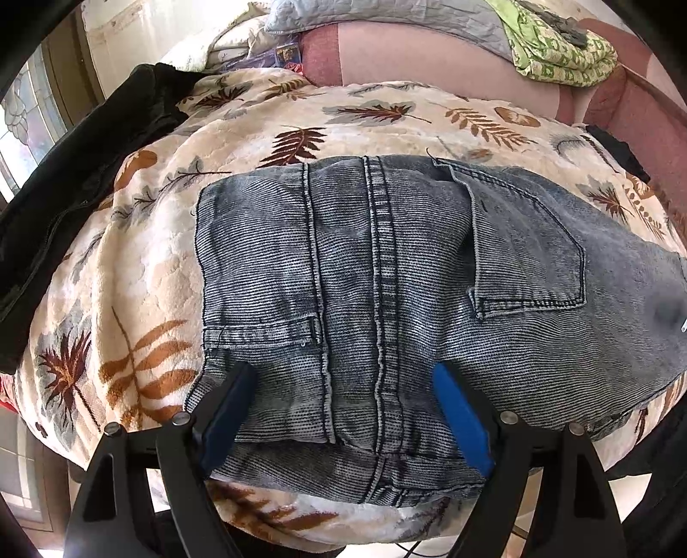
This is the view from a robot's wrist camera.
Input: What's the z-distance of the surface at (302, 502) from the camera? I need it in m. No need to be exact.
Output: 0.10 metres
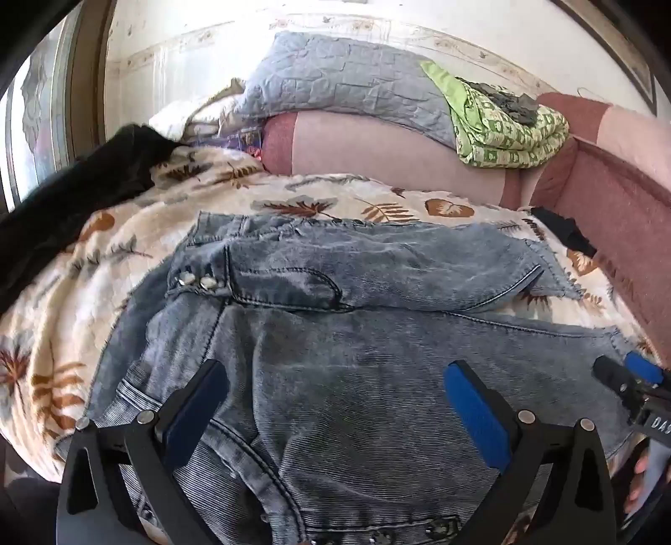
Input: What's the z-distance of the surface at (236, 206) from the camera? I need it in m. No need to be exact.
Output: 0.40 metres
